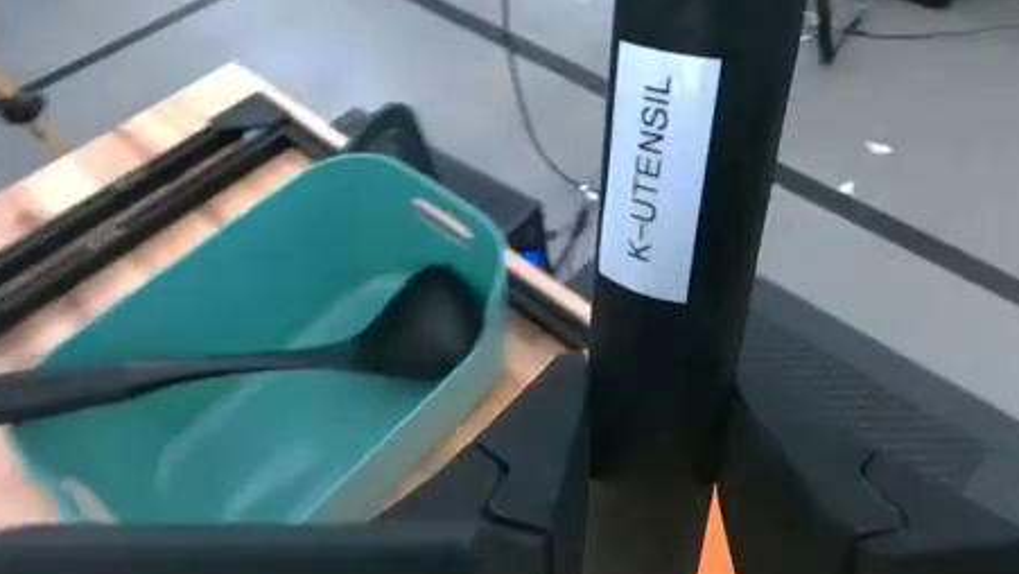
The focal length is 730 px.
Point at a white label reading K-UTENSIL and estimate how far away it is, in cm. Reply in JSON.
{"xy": [663, 109], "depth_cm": 7.7}
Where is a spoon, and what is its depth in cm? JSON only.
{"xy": [416, 337], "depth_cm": 52.0}
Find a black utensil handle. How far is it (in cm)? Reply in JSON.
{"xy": [25, 394], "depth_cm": 39.5}
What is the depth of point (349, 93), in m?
2.223
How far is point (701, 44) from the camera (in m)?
0.074
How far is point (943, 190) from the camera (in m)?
1.765
